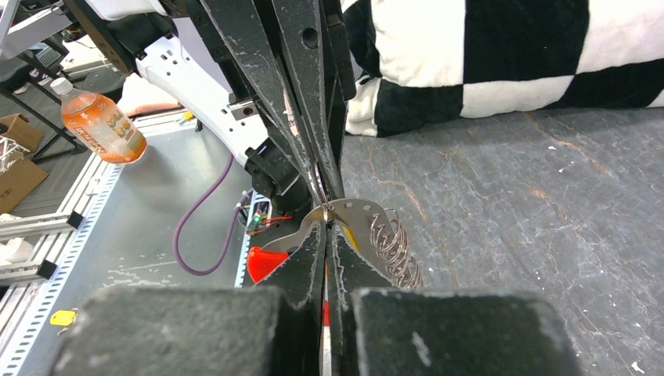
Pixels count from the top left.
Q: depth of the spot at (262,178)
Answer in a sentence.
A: The camera sees the spot at (262,178) at a depth of 466 mm.
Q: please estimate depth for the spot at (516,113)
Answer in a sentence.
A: From the viewpoint of this photo, the spot at (516,113) is 594 mm away.
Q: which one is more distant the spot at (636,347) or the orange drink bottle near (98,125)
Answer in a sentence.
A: Checking the spot at (636,347) against the orange drink bottle near (98,125), the farther from the camera turns out to be the orange drink bottle near (98,125).
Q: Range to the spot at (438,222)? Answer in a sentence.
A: The distance from the camera to the spot at (438,222) is 503 mm.
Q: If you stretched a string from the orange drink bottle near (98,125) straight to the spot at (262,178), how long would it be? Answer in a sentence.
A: The distance separating the orange drink bottle near (98,125) and the spot at (262,178) is roughly 439 mm.
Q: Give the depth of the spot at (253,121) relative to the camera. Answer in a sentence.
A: The spot at (253,121) has a depth from the camera of 469 mm.
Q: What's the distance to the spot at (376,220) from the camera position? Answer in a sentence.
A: The range from the camera to the spot at (376,220) is 162 mm.
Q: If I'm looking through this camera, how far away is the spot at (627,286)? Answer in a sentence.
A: From the viewpoint of this photo, the spot at (627,286) is 397 mm away.
